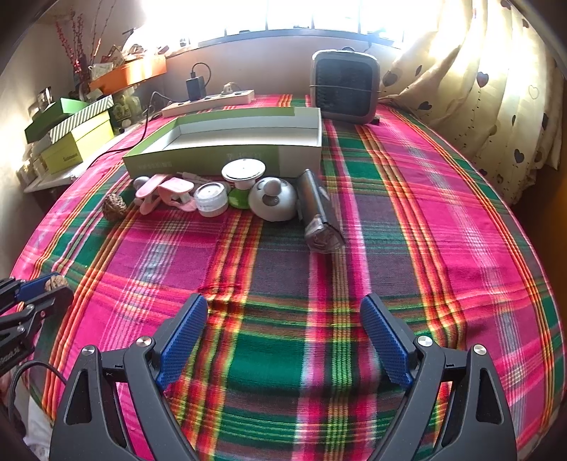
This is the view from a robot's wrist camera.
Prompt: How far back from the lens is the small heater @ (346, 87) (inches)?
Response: 10.9 in or so.

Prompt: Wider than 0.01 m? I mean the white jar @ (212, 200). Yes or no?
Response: Yes.

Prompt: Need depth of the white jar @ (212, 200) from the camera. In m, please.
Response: Depth: 0.164 m.

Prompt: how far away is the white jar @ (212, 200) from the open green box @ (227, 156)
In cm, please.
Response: Straight line: 5.9 cm.

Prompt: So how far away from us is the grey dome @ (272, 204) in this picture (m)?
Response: About 0.159 m.

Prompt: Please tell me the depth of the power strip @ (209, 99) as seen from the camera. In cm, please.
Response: Approximately 44.6 cm.

